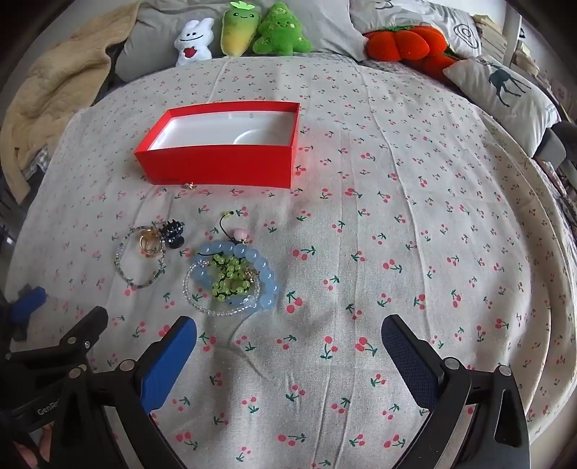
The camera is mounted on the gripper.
<question>Who is nearer to the camera, the point at x=172, y=272 or the point at x=305, y=106? Tell me briefly.</question>
<answer>Going with the point at x=172, y=272.</answer>
<question>Which is at less depth: the point at x=202, y=327 or the point at x=360, y=257? Answer in a sentence.</question>
<answer>It's the point at x=202, y=327.</answer>
<question>How far back from the lens is the point at x=340, y=281, in centimetres? A rough figure will do. Tell me briefly.</question>
<answer>About 18 cm from the camera.</answer>
<question>camera to the point at x=421, y=215 distance pls
[centimetres] A rough figure will do. Tell me briefly.</question>
<answer>About 21 cm from the camera.</answer>
<question>For this image, determine the depth of the point at x=238, y=269. [centimetres] A rough figure will do. Tell me briefly.</question>
<answer>Roughly 18 cm.</answer>
